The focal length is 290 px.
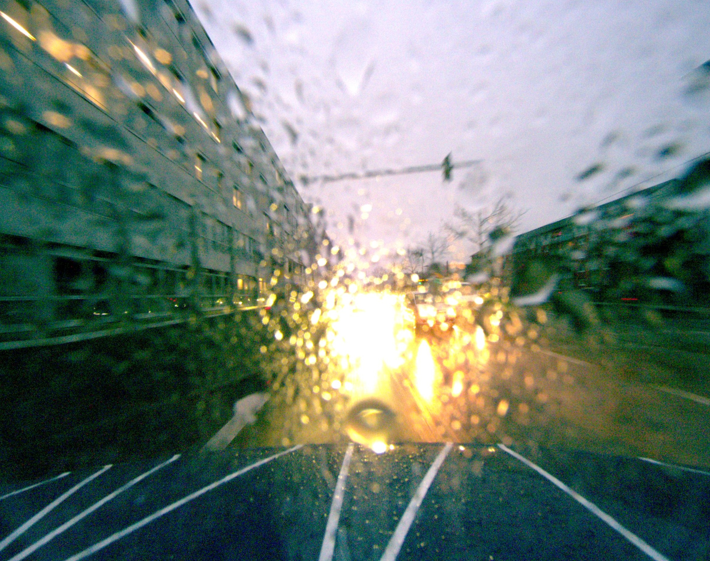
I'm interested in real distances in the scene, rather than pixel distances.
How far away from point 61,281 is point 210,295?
975 centimetres

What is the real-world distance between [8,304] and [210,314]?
33.5 ft

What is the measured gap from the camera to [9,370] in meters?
6.75

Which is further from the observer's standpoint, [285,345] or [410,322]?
[410,322]

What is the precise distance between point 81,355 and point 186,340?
2.87m

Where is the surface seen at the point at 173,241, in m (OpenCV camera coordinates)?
(-9.52, -1.99, 15.29)

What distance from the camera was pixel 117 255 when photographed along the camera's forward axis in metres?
11.6

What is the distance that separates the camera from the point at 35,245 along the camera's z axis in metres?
8.93

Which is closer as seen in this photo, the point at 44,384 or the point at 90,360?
the point at 44,384

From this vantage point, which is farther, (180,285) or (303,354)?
(180,285)

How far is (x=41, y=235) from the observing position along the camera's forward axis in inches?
350

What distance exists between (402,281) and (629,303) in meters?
39.6

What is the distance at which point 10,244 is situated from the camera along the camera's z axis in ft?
28.2

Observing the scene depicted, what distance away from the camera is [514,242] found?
81.0 metres

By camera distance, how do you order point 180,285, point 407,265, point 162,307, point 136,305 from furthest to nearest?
point 407,265, point 180,285, point 162,307, point 136,305

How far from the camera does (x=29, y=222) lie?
8.56m

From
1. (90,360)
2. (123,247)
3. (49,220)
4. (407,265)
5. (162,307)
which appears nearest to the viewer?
(90,360)

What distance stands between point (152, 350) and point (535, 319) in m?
15.9

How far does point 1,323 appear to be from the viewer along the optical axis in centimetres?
837

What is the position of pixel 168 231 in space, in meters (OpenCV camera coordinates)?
(-10.13, -2.60, 15.90)

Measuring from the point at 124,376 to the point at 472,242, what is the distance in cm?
1980

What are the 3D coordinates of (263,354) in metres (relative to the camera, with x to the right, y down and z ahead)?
(-2.89, 2.36, 9.02)

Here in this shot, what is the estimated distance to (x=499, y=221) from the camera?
1975cm
